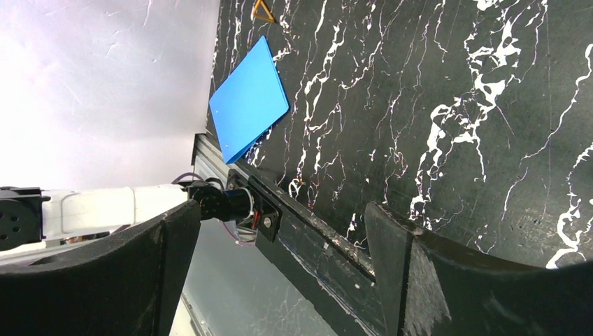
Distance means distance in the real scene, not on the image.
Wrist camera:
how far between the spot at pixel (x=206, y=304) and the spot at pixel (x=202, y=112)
~53.8 cm

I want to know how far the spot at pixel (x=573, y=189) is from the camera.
Estimated at 24.6 cm.

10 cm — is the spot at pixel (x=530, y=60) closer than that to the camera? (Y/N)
N

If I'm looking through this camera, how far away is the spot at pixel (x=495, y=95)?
Looks like 28.4 cm.

